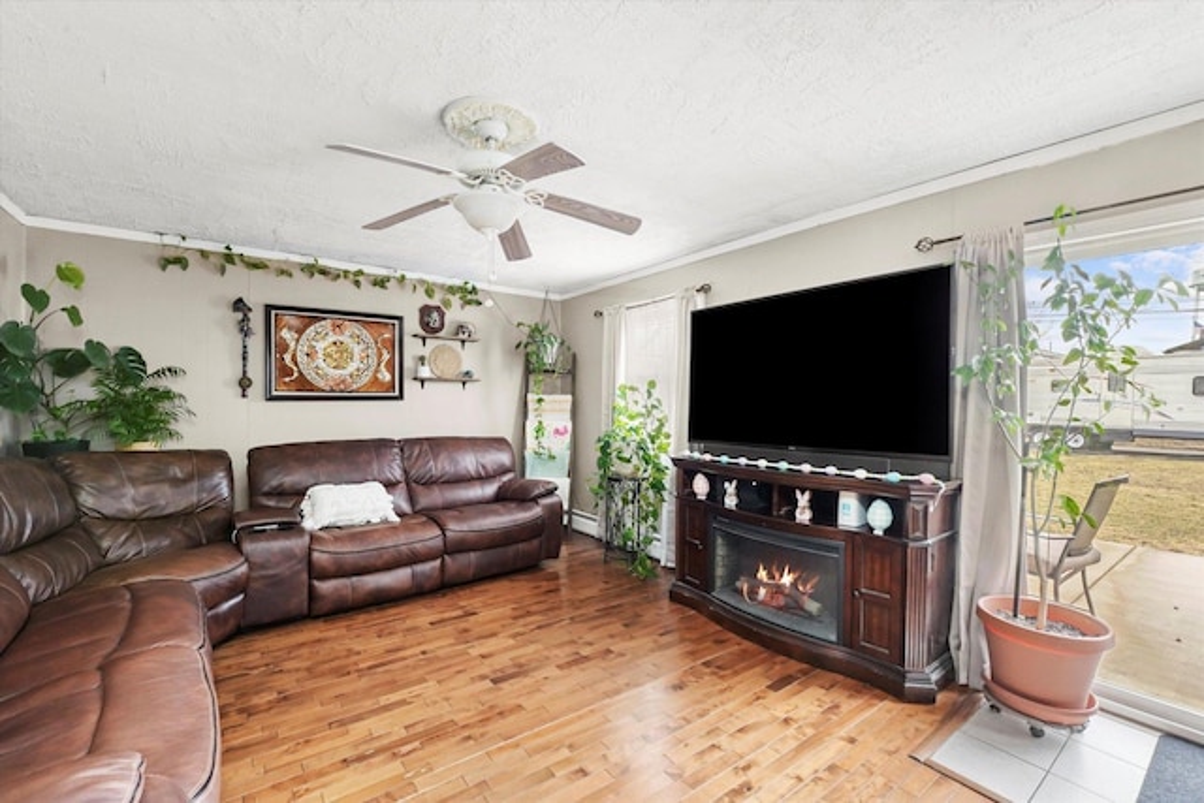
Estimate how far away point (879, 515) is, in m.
2.52
